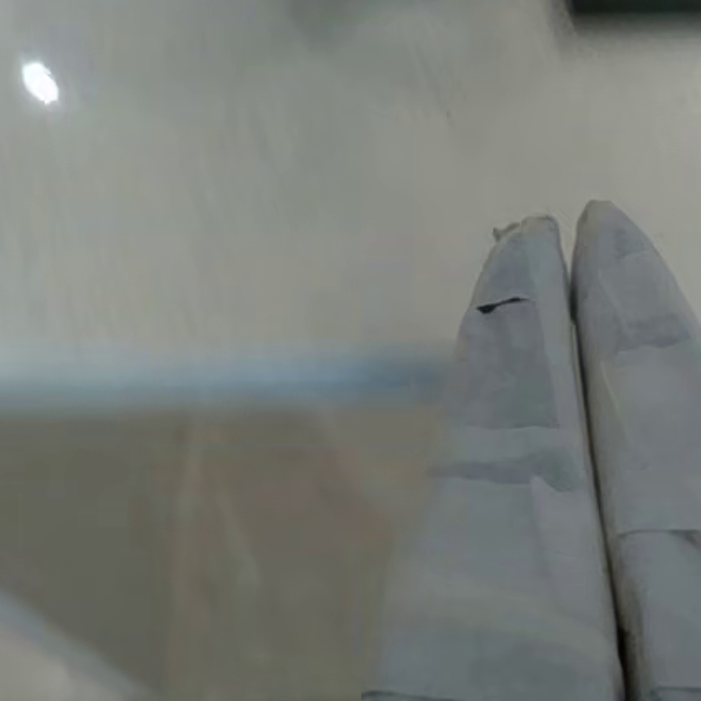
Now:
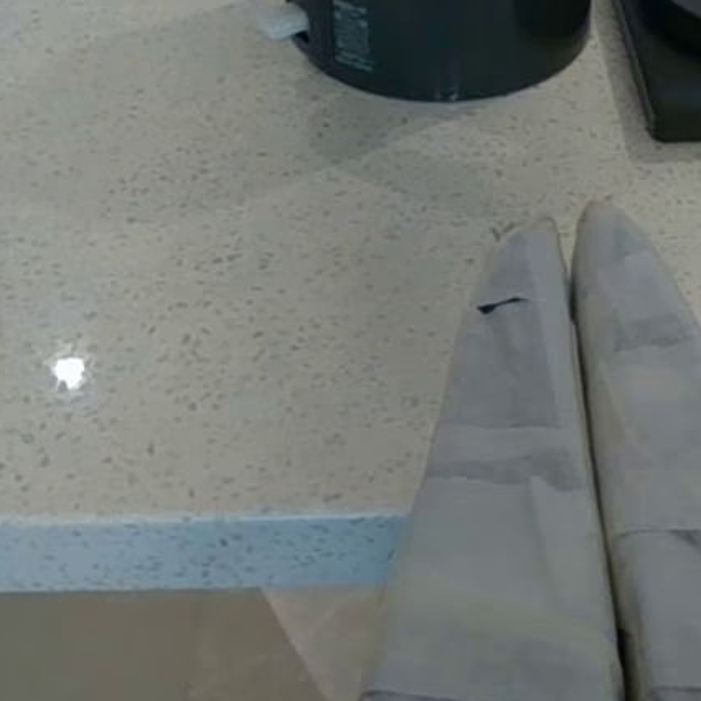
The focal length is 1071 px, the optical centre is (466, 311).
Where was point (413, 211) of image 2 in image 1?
[376, 91]
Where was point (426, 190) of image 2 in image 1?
[387, 71]
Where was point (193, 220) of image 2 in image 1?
[197, 98]
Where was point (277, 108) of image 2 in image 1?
out of view
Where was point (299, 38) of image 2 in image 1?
out of view
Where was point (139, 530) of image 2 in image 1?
[182, 365]
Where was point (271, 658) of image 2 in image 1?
hidden
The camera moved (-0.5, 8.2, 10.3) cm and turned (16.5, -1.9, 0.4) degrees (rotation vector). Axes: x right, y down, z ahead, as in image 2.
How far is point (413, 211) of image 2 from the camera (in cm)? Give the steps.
Match in image 1: (376, 91)
Lens distortion: small
Corrected for the turn = (376, 91) rotated by (-16.5, 1.9, -0.4) degrees = (413, 403)
Shift in y = 403 − 211 = 192 px
Pixels from centre = 403 − 311 = 92 px
Depth = (focal length × move down − pixels from centre × move ahead) ÷ shift = (1071 × 8.2 − 92 × 10.3) ÷ 192 = (8782.2 − 947.6) ÷ 192 = 7834.6 ÷ 192 = 40.8 cm
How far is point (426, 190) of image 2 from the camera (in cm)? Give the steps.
Match in image 1: (387, 71)
Lens distortion: small
Corrected for the turn = (387, 71) rotated by (-16.5, 1.9, -0.4) degrees = (424, 384)
Shift in y = 384 − 190 = 194 px
Pixels from centre = 384 − 311 = 73 px
Depth = (focal length × move down − pixels from centre × move ahead) ÷ shift = (1071 × 8.2 − 73 × 10.3) ÷ 194 = (8782.2 − 751.9) ÷ 194 = 8030.3 ÷ 194 = 41.4 cm
